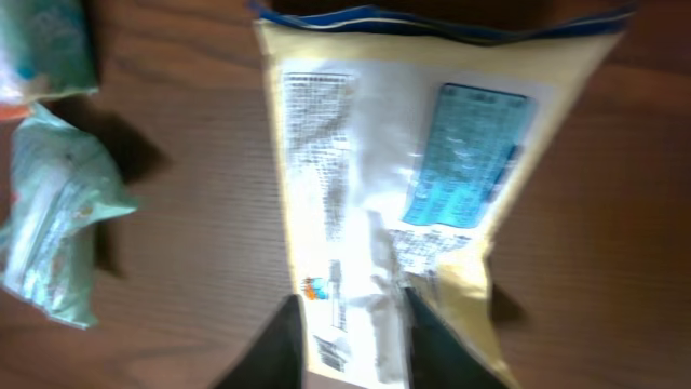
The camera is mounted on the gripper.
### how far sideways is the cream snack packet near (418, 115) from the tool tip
right: 0.033 m

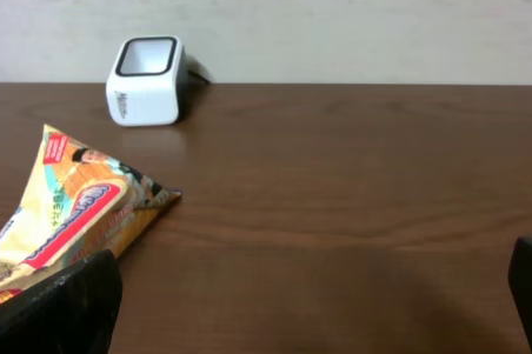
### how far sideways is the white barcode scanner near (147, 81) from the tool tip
left: 0.198 m

